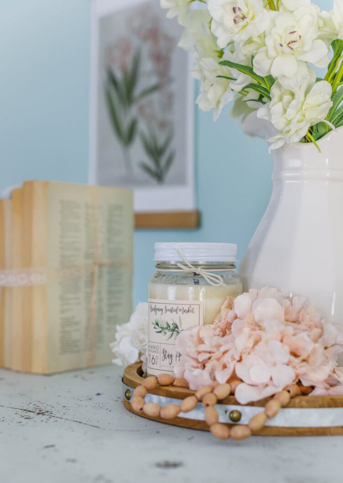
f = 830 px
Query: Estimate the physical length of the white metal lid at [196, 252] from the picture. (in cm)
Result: Roughly 8.2 cm.
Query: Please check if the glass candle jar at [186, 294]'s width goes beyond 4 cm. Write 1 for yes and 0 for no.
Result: 1
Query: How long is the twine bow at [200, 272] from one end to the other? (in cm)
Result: Roughly 5.7 cm.
